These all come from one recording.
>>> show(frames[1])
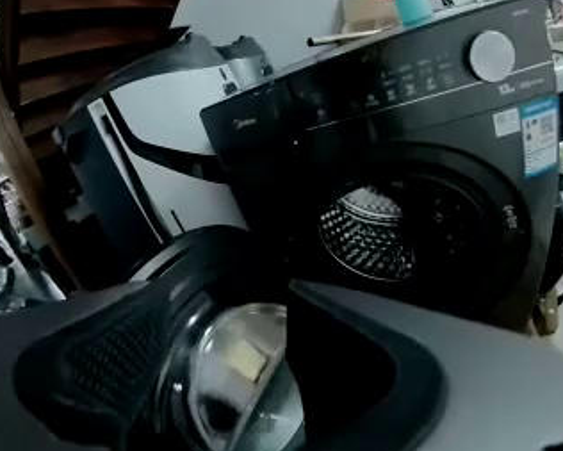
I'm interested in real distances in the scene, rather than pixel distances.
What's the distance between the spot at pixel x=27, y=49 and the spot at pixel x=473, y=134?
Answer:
174.3 cm
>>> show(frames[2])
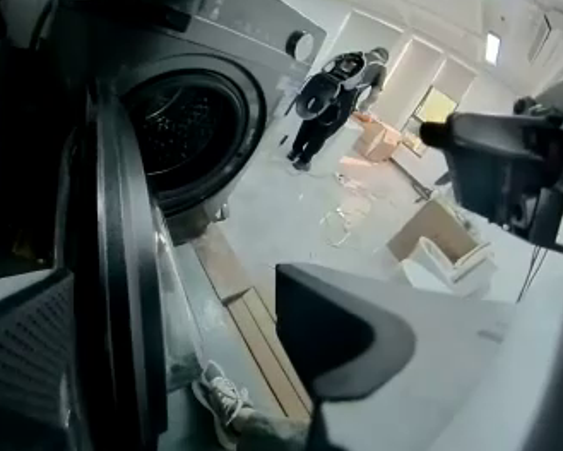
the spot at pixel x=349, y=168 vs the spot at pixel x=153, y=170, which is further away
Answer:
The spot at pixel x=349, y=168
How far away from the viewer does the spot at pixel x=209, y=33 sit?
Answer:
34.4 cm
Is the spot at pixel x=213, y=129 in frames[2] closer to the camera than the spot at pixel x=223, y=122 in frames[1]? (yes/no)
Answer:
No
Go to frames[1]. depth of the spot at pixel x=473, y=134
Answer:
34.9 cm
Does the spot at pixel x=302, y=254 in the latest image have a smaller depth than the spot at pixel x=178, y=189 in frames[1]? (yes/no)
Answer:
No
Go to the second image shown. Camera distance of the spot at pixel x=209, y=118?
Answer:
59.1 cm
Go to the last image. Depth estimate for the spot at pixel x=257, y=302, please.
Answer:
114.1 cm
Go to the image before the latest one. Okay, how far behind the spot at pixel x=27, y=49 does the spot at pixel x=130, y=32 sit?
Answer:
55.4 cm
